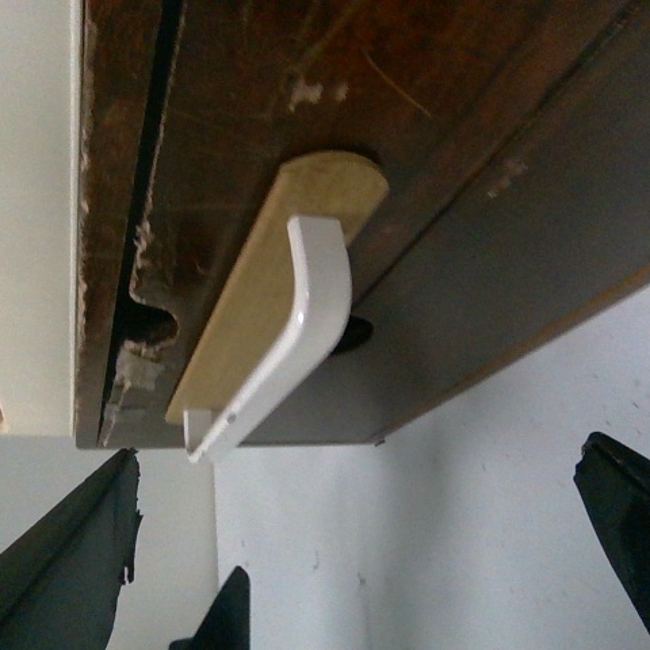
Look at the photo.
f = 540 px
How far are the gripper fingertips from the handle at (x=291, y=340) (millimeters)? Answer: About 44 mm
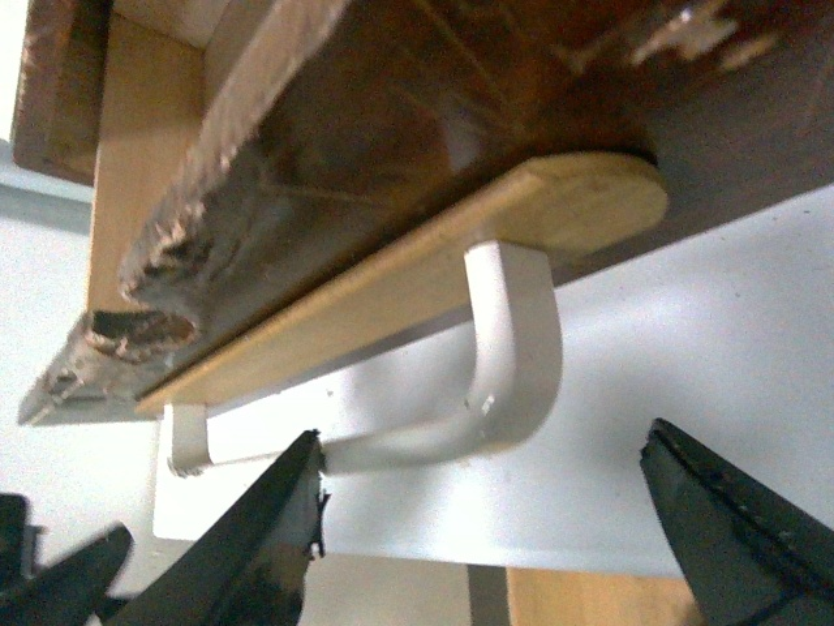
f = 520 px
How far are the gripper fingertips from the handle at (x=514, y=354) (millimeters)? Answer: About 35 mm
